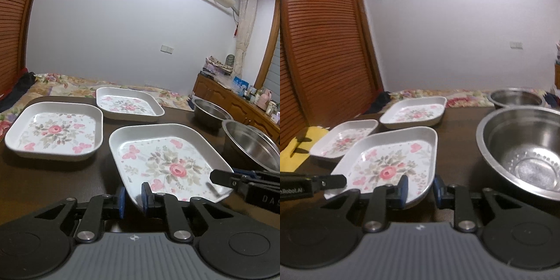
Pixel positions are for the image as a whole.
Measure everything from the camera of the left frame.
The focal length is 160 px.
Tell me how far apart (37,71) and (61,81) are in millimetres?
955

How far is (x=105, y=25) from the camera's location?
59.39 inches

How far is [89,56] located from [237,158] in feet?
6.331

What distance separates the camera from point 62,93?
0.961 metres

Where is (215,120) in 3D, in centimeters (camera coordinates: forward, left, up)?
(37.4, -18.6, 5.1)

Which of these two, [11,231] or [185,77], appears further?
[185,77]

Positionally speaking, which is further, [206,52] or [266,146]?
[206,52]

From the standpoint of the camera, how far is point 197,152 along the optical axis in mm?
236

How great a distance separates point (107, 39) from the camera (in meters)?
1.620

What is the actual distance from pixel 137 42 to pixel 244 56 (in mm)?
1397

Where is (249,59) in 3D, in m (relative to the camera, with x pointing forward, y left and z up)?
(1.584, -1.420, 1.076)

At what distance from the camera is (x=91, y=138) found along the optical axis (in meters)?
0.248

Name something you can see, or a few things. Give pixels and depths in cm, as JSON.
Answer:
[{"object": "wooden cabinet", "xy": [249, 112], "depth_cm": 126.4}, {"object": "dark table", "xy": [24, 179], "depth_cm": 15.4}, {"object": "floral bedspread", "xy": [63, 85], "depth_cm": 104.2}]

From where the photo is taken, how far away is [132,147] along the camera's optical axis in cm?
21.4

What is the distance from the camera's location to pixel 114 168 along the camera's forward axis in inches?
8.18

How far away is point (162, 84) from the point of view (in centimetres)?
212.1

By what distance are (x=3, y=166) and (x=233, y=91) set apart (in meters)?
1.925

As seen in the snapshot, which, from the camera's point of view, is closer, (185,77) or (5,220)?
(5,220)
